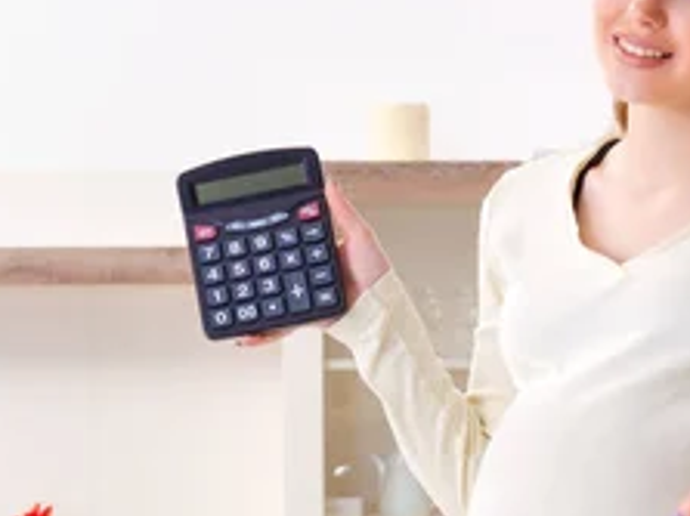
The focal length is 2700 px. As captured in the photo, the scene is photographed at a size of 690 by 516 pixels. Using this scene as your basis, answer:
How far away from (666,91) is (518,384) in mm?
238

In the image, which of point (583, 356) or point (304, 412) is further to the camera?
point (304, 412)

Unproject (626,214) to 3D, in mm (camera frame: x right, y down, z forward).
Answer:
(200, -31, 1925)

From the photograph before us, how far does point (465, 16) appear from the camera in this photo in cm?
527

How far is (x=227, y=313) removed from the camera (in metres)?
1.97

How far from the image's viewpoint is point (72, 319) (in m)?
5.20

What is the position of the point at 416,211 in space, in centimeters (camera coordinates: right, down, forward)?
(13, -8, 493)

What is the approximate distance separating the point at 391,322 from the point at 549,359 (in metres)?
0.16

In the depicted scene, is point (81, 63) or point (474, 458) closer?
point (474, 458)

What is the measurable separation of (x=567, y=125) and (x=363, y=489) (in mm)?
864

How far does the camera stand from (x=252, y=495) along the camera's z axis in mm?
5192

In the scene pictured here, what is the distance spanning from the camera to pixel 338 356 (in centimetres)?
492

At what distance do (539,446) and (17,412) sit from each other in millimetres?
3429

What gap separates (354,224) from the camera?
201 cm

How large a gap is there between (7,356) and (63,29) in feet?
2.11

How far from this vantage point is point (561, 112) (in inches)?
207

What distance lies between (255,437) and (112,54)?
0.79 metres

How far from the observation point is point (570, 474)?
1832 millimetres

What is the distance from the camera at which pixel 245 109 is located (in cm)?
521

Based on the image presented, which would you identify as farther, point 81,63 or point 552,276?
point 81,63

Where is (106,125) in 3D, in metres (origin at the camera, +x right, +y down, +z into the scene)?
(-0.46, -0.26, 5.20)
